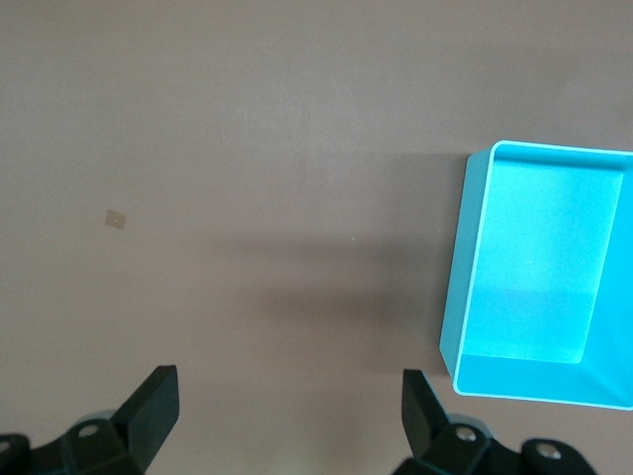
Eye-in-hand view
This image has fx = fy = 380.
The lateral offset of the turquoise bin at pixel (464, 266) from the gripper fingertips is 204 millimetres right.
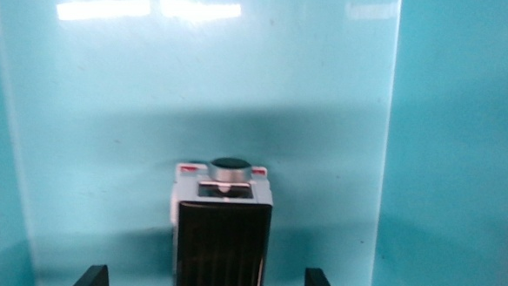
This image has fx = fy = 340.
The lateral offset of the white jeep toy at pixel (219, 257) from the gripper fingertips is 5 millimetres right.
